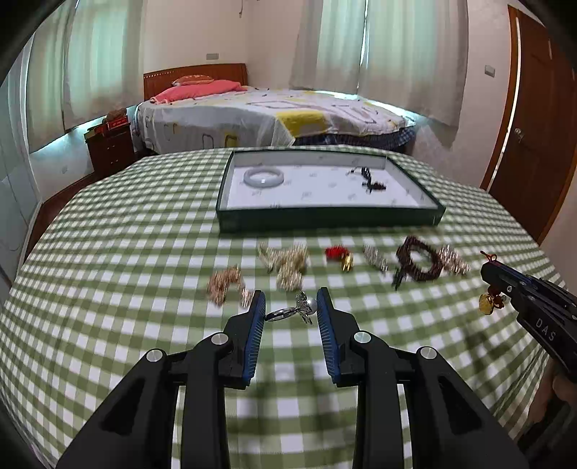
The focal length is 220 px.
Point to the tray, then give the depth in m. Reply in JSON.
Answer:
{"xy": [324, 218], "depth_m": 0.264}

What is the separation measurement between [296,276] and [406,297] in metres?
0.117

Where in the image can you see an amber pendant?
(487,304)

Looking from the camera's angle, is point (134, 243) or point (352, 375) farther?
point (134, 243)

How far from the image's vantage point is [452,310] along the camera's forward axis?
0.187 m

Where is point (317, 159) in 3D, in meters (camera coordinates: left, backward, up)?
(-0.051, -0.422, 0.164)

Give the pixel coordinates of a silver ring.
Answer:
(288, 311)

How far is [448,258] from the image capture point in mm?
240

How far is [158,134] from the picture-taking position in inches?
48.26

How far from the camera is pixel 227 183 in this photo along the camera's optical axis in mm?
316

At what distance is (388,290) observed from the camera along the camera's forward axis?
20.8 centimetres

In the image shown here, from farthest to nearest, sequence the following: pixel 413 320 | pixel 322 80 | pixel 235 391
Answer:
pixel 322 80 > pixel 413 320 > pixel 235 391

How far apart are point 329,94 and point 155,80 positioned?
180.8cm

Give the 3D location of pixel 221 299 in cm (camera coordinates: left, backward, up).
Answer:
(6.3, -18.7, -5.3)

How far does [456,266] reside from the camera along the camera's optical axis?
0.758ft

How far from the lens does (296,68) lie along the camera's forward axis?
5.759 ft

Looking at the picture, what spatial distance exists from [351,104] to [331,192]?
127.5 cm

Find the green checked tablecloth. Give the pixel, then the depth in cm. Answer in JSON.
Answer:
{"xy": [108, 288], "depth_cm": 17.8}

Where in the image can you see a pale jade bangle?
(263, 177)

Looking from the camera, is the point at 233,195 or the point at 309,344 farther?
the point at 233,195

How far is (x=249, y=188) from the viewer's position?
0.342 metres

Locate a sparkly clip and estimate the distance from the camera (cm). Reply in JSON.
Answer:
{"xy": [375, 258], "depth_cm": 23.6}

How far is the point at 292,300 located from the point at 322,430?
11.7 cm
